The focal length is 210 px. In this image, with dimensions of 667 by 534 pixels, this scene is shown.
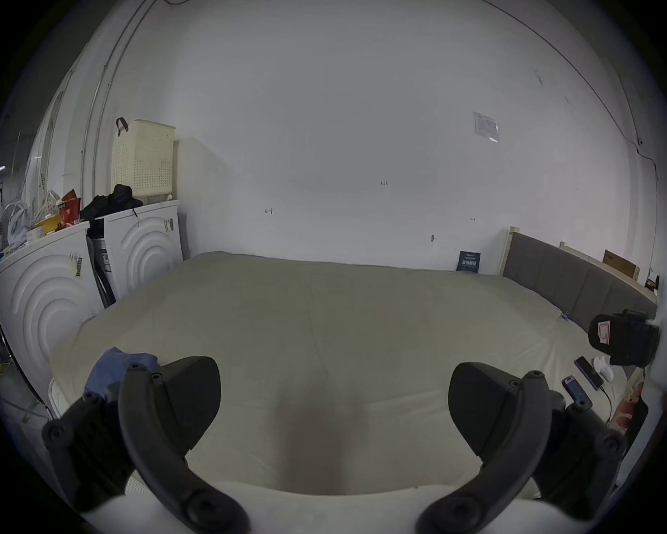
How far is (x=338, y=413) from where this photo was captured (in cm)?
32.8

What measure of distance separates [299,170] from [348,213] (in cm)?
36.3

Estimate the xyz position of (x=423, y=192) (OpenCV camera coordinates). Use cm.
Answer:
(51.6, -42.9, 106.2)

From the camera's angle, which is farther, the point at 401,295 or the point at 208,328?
the point at 401,295

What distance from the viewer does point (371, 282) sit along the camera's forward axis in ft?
3.004

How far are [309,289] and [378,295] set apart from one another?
27.2 cm

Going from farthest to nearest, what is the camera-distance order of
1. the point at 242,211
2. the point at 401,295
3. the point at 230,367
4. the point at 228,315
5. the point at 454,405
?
the point at 242,211
the point at 401,295
the point at 228,315
the point at 230,367
the point at 454,405

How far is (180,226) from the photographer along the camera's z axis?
3.852ft

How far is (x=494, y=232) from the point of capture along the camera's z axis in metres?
1.110

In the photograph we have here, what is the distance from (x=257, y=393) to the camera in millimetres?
352

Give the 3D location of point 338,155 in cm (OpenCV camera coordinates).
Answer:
(2.8, -60.9, 101.8)

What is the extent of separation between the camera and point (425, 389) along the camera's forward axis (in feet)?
1.231

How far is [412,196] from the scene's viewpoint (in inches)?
42.36

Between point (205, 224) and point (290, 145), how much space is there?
28.97 inches

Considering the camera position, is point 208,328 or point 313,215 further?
point 313,215

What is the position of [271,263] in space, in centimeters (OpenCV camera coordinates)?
(-33.2, -2.0, 107.2)

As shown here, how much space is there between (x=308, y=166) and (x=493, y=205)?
119.8cm

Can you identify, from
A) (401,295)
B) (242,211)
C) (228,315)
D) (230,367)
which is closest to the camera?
(230,367)

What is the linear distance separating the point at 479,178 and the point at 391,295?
0.981 m

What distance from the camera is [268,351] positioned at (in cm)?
46.9

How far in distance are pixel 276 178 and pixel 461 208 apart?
44.09 inches

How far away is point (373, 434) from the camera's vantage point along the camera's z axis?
283 mm

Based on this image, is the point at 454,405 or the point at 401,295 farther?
the point at 401,295
